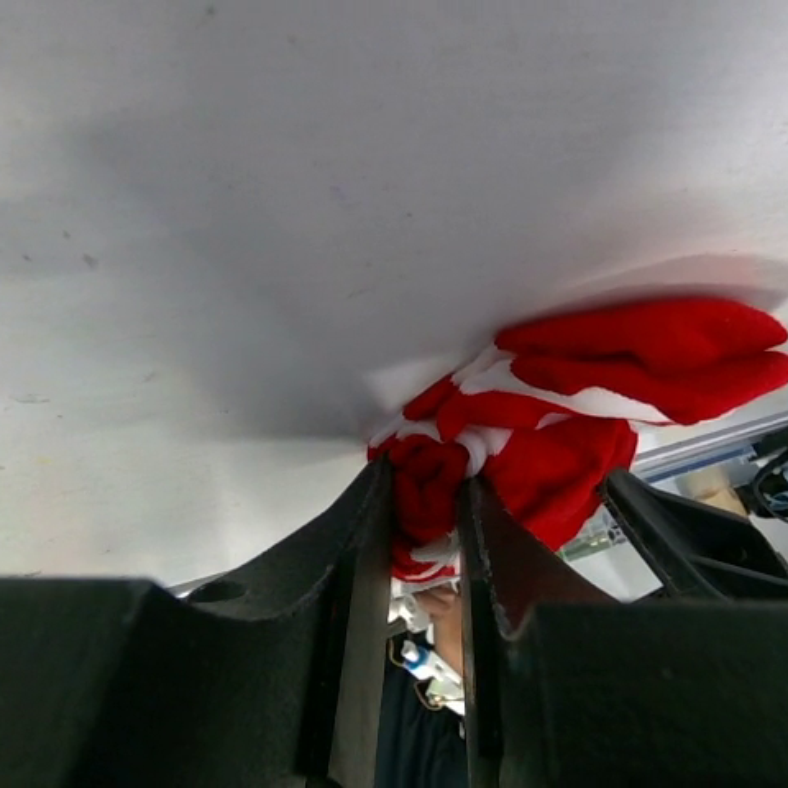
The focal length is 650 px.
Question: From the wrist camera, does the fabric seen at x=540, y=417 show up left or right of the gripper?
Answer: Right

